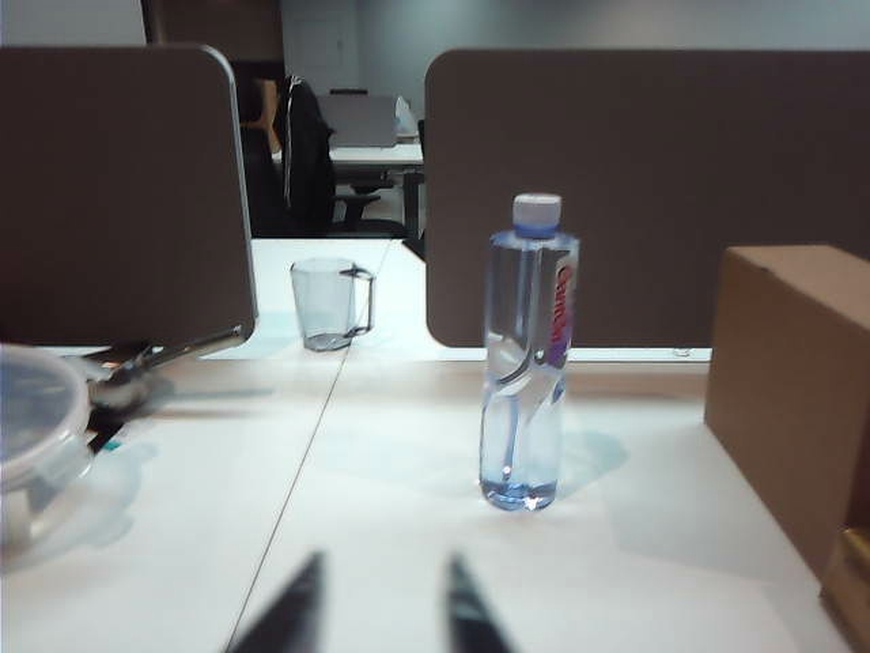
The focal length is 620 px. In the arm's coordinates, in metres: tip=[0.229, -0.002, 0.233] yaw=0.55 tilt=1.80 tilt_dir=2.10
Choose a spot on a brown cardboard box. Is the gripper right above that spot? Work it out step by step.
Brown cardboard box: pixel (790, 367)
Where the gripper would land: below the picture
Error right in the picture ≈ 0.249 m
Error up in the picture ≈ 0.333 m
Picture right, in the arm's axes = (cos(yaw), sin(yaw)) = (cos(0.55), sin(0.55)) = (0.853, 0.523)
Picture up, in the arm's axes = (-sin(yaw), cos(yaw)) = (-0.523, 0.853)
Move = error right × picture right + error up × picture up = 0.249 × (0.853, 0.523) + 0.333 × (-0.523, 0.853) = (0.038, 0.414) m
New position = tip + move = (0.229, -0.002) + (0.038, 0.414) = (0.267, 0.412) m
Length of the move = √(0.038² + 0.414²) = 0.416 m
Lined up (within 0.02 m)? 0.416 ≥ 0.02, so no
